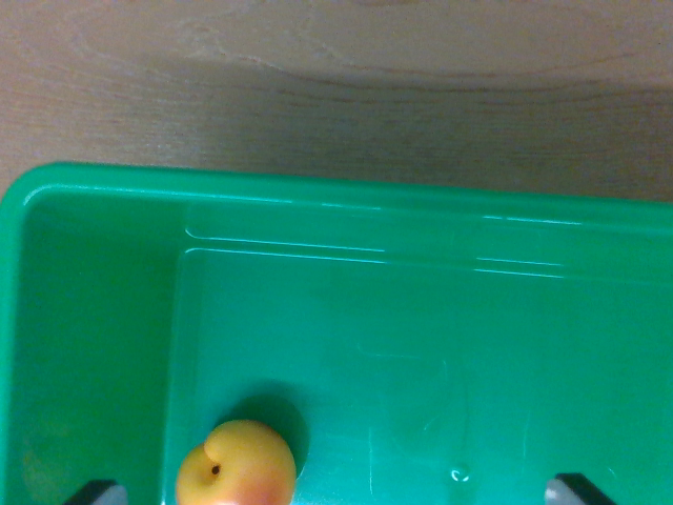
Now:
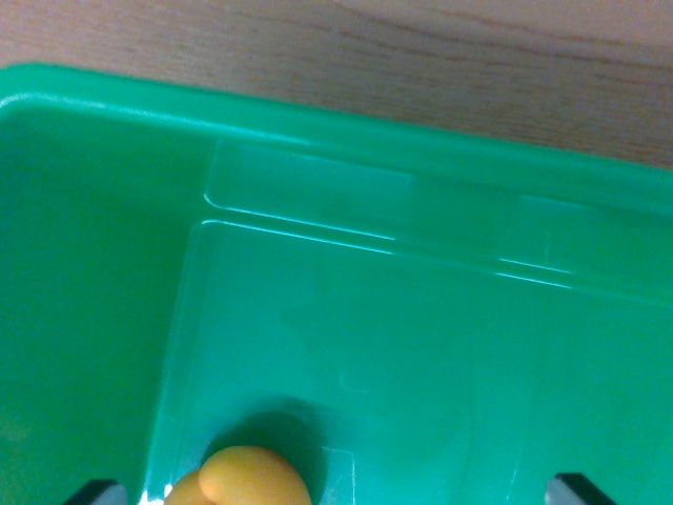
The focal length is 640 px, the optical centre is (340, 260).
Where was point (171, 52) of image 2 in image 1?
[147, 120]
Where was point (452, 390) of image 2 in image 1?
[395, 360]
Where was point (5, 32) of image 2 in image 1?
[14, 117]
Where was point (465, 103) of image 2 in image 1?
[380, 135]
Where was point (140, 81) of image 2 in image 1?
[126, 170]
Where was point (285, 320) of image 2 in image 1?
[260, 320]
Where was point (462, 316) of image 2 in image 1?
[396, 301]
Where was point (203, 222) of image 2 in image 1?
[188, 250]
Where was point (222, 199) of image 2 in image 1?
[202, 232]
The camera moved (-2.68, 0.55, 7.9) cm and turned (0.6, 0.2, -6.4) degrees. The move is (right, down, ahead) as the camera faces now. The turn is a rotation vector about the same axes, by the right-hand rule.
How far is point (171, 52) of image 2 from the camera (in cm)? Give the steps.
Match in image 1: (147, 120)
Lens distortion: small
Without the rotation = (147, 120) rotated by (-0.6, -0.2, 6.4) degrees = (161, 106)
Disparity in y = 106 − 52 = 54 px
Pixels from centre = 106 − 260 = -154 px
Depth = (focal length × move down − pixels from centre × move ahead) / disparity = (640 × 0.55 − (-154) × 7.9) / 54 = (352 − (-1216.6)) / 54 = 1568.6 / 54 = 29.0 cm
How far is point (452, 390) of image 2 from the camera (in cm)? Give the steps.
Match in image 1: (395, 360)
Lens distortion: small
Without the rotation = (395, 360) rotated by (-0.6, -0.2, 6.4) degrees = (381, 372)
Disparity in x = 381 − 452 = -71 px
Pixels from centre = 381 − 340 = 41 px
Depth = (focal length × move right − pixels from centre × move ahead) / disparity = (640 × (-2.68) − 41 × 7.9) / (-71) = (-1715.2 − 323.9) / (-71) = -2039.1 / (-71) = 28.7 cm
